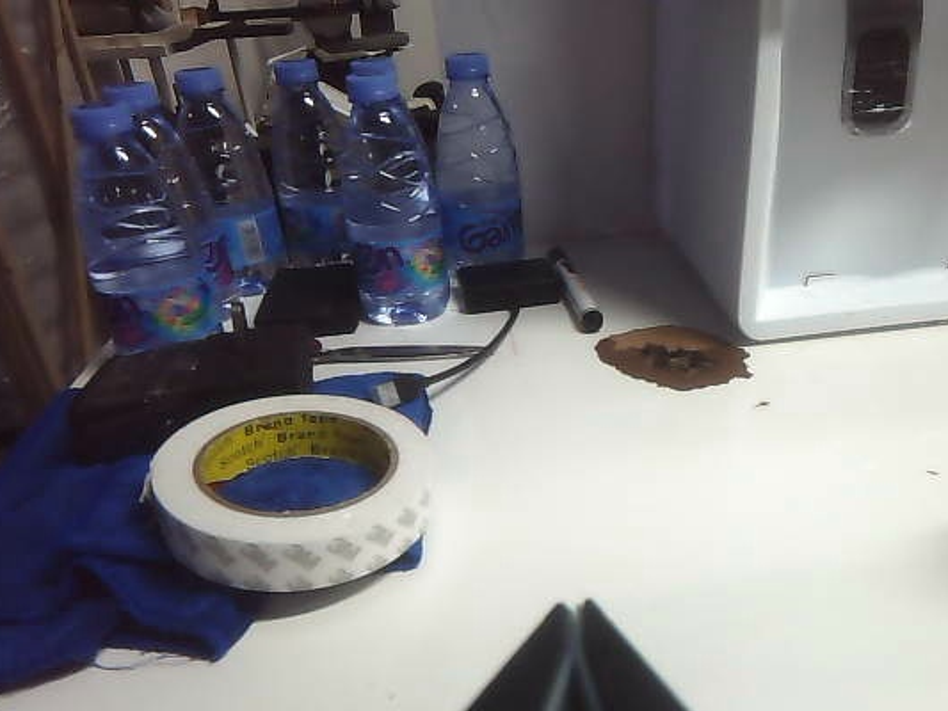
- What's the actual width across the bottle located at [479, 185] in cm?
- Roughly 5.8 cm.
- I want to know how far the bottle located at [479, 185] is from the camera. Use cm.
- Roughly 62.2 cm.
